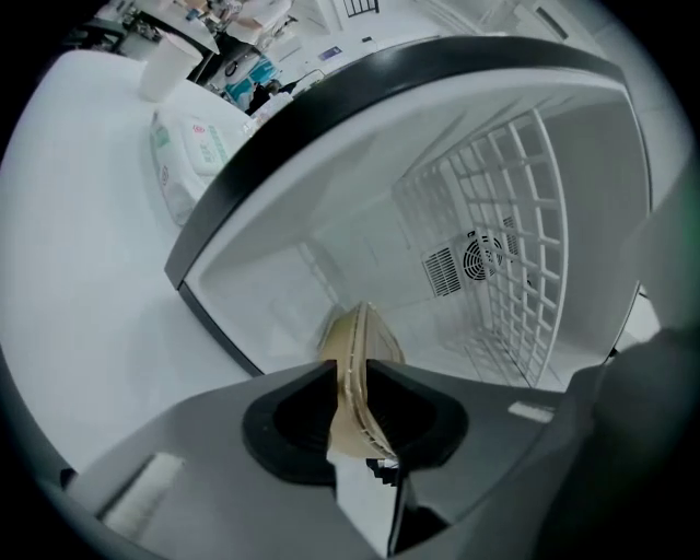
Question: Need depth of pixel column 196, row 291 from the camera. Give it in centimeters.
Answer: 8.8 centimeters or so.

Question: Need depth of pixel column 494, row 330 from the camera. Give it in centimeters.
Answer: 27.1 centimeters or so.

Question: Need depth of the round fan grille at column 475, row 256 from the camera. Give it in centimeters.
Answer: 24.0 centimeters or so.

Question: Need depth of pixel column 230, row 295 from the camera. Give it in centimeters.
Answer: 10.5 centimeters or so.

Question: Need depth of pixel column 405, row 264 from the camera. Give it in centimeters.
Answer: 27.5 centimeters or so.

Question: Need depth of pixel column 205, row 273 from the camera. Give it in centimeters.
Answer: 8.3 centimeters or so.

